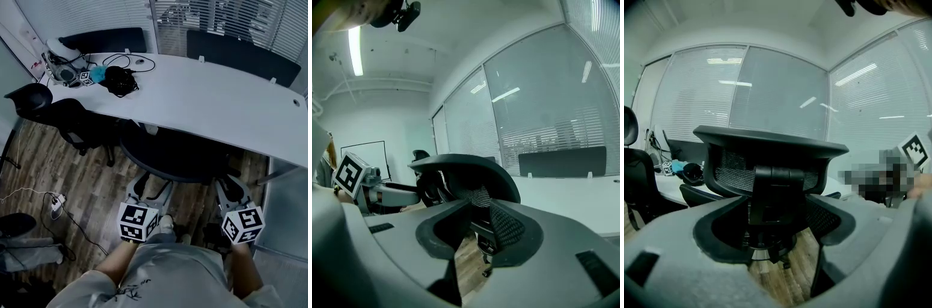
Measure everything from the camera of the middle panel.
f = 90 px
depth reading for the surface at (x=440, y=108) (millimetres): 2231
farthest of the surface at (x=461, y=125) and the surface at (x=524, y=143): surface at (x=461, y=125)
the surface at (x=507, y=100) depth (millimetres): 863
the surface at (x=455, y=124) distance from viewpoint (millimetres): 1739
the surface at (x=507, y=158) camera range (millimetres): 974
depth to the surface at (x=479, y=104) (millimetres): 1198
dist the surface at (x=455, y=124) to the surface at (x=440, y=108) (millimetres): 908
